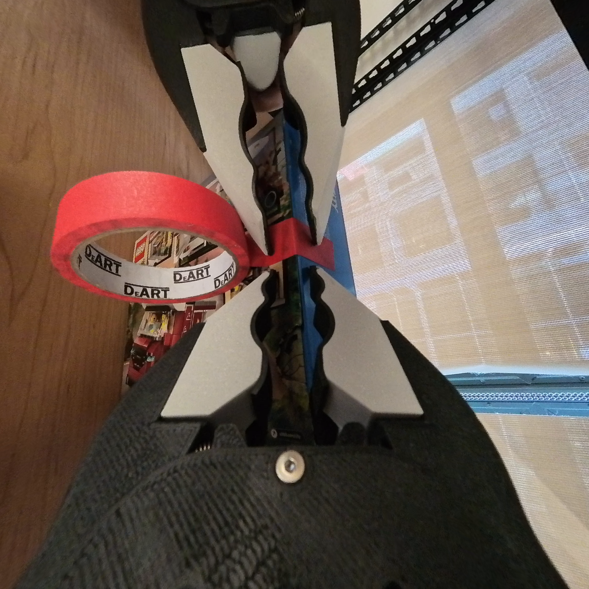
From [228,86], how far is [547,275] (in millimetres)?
522

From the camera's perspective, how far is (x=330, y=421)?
123mm

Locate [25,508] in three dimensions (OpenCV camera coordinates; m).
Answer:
(-0.225, 0.179, 0.206)

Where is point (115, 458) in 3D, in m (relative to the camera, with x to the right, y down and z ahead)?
(-0.040, 0.037, 0.055)

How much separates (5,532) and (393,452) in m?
0.328

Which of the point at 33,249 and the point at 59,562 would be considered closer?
the point at 59,562

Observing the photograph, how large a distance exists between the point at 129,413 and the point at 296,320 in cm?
8.7

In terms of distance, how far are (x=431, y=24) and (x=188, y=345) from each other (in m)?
0.815

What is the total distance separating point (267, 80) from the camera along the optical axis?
140 millimetres

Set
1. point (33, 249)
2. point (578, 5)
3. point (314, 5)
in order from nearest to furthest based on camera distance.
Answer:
point (314, 5), point (33, 249), point (578, 5)

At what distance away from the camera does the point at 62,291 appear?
0.851 ft

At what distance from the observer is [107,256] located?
154mm

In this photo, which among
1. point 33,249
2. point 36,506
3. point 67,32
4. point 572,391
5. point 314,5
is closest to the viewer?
point 314,5

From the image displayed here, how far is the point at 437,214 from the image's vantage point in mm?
507

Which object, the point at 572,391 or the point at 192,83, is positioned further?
the point at 572,391

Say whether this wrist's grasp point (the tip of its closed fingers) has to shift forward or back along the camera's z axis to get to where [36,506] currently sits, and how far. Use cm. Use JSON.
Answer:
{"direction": "forward", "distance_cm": 5.9}

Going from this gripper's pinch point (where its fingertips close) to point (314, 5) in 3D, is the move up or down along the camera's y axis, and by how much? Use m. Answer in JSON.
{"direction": "up", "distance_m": 0.114}

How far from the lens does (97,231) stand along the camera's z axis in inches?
4.11

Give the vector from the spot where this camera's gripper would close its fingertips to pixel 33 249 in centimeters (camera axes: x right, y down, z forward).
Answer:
(-26.2, -3.3, 9.7)

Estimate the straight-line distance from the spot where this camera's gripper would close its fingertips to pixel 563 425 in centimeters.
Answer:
50.1

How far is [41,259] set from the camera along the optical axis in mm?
253

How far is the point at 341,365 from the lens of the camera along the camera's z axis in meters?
0.077

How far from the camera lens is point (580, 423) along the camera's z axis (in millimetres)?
358

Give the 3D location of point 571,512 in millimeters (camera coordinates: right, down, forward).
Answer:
(396, 311, 352)

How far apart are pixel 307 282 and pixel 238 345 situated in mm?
71

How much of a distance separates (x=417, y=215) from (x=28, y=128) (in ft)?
2.016

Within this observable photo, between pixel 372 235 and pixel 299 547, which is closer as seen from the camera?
pixel 299 547
